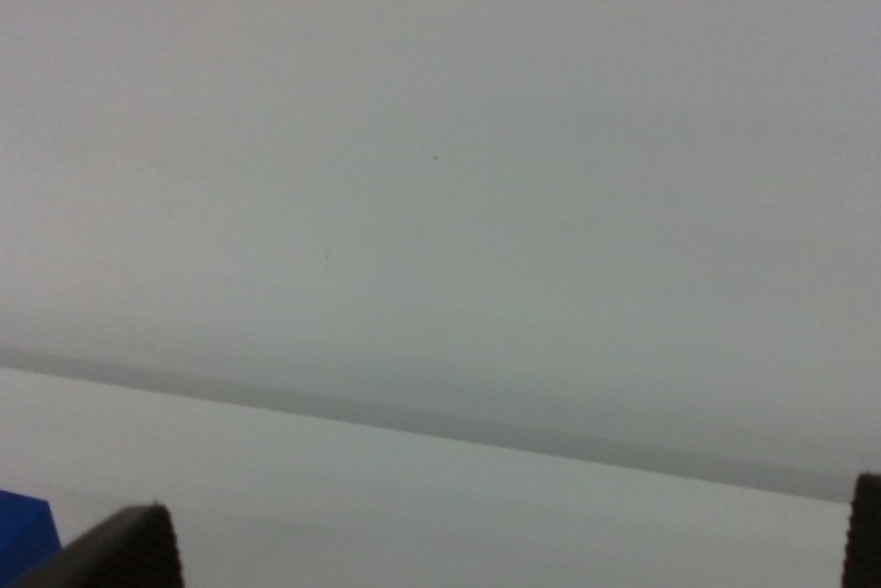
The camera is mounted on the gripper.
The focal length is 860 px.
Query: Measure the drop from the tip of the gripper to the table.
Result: 31.4 centimetres.
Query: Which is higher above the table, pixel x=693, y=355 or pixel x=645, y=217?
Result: Pixel x=645, y=217.
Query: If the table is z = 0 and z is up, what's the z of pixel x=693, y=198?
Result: 20.4 centimetres.
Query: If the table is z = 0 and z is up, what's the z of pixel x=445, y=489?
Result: 0.0 centimetres.
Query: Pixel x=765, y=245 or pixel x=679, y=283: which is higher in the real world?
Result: Pixel x=765, y=245.
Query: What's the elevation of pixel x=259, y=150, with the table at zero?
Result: 18.8 centimetres.
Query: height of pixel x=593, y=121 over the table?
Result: 24.6 centimetres.
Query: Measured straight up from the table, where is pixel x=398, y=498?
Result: 0.0 centimetres.
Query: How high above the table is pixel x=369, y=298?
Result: 8.1 centimetres.
